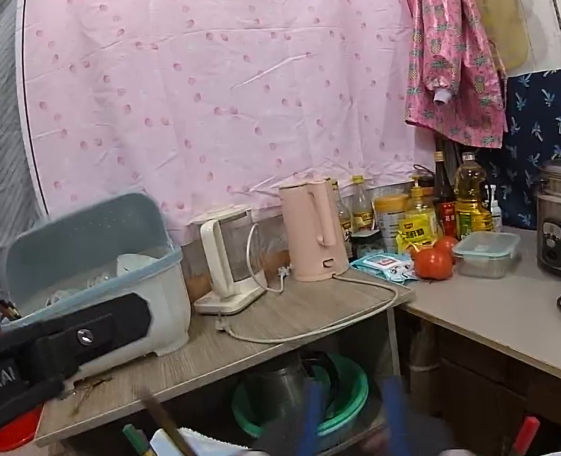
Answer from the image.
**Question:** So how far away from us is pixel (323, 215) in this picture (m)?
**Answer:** approximately 0.849 metres

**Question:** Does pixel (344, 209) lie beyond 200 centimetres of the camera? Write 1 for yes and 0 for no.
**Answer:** 0

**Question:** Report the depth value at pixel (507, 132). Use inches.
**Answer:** approximately 38.1 inches

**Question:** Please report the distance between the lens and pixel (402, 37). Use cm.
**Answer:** approximately 108.8 centimetres

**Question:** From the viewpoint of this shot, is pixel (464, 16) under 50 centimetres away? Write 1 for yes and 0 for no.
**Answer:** 0

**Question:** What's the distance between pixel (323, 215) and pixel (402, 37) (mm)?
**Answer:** approximately 733 millimetres

